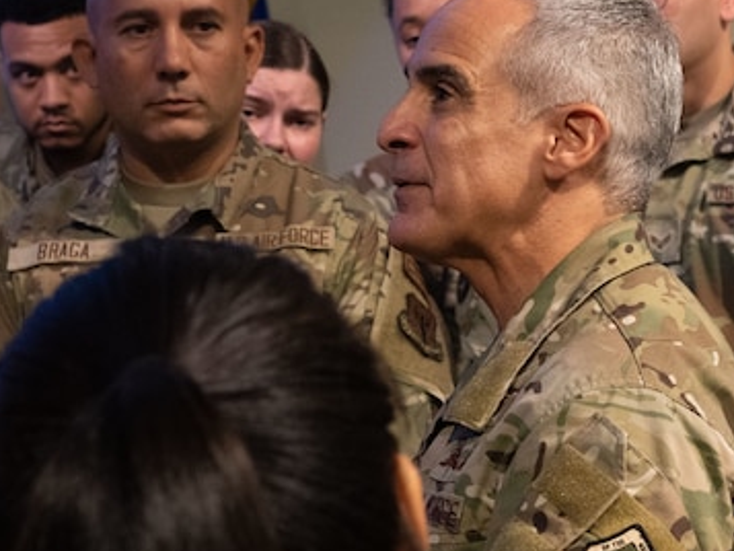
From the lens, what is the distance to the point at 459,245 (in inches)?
92.1

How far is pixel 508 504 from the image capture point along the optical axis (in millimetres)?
1944

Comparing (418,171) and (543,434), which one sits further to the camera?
(418,171)

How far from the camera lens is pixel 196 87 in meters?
3.26

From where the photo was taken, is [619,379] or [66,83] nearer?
[619,379]

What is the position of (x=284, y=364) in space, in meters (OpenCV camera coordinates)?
(-0.05, 0.05, 1.18)

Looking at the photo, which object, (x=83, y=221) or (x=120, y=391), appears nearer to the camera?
(x=120, y=391)

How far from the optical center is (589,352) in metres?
2.04

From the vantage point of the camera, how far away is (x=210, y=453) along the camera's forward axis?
1.09 meters

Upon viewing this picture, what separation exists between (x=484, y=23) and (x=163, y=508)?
139 cm

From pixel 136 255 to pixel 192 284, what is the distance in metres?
0.06

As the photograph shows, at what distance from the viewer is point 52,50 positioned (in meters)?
4.13

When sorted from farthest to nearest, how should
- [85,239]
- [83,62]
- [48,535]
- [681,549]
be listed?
[83,62], [85,239], [681,549], [48,535]

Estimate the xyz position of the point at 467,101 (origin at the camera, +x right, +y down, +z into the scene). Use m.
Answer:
(0.11, -0.20, 2.37)

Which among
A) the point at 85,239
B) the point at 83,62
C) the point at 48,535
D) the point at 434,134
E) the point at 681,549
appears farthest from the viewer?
the point at 83,62

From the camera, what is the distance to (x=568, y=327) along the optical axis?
213 cm

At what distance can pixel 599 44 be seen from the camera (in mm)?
2367

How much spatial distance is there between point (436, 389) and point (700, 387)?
0.97 m

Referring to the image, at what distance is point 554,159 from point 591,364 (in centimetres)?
37

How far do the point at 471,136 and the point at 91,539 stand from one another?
1.35 m

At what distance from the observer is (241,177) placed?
3.30 metres

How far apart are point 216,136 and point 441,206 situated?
1.02m

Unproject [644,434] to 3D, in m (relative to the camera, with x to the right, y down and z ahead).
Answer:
(0.25, 0.14, 1.93)
